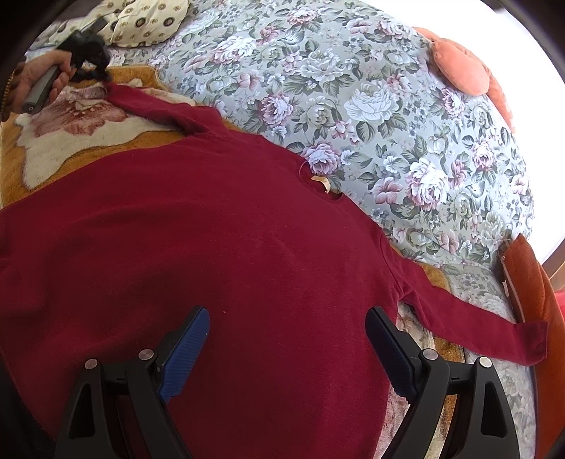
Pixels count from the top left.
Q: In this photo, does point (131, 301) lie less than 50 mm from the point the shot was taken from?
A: no
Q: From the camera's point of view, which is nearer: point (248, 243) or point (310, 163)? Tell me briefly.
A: point (248, 243)
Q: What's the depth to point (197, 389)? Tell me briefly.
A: Maybe 97 mm.
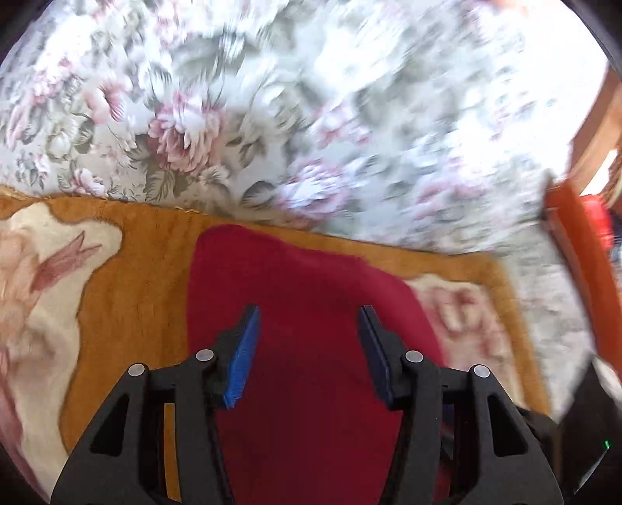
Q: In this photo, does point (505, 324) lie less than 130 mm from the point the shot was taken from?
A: no
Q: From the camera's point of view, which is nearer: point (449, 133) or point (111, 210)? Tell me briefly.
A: point (111, 210)
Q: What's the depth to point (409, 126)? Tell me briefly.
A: Maybe 242 mm.
